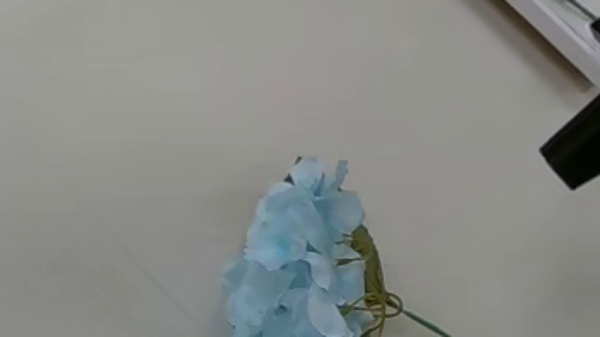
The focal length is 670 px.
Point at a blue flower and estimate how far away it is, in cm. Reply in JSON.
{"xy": [297, 317], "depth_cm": 36.2}
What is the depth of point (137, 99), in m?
0.49
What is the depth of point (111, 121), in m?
0.47
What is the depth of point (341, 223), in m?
0.37
